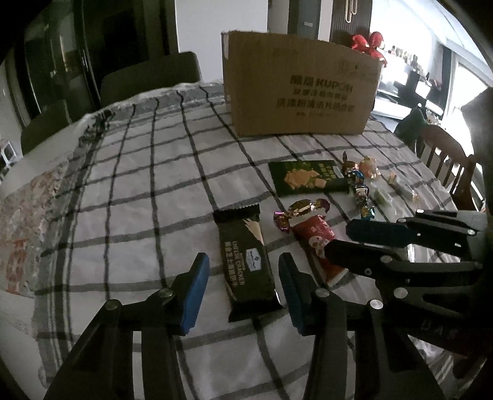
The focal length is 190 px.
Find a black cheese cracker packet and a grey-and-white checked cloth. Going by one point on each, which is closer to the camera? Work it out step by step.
Black cheese cracker packet: at (250, 286), depth: about 12.8 cm
Grey-and-white checked cloth: at (141, 192), depth: about 19.2 cm
Depths: 12.8 < 19.2
Closer: black cheese cracker packet
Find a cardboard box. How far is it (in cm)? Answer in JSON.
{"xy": [286, 84], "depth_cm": 19.2}
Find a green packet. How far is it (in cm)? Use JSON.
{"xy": [315, 175], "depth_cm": 19.4}
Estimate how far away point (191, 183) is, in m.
0.20
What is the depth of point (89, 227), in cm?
16.2
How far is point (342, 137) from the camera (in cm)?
27.0
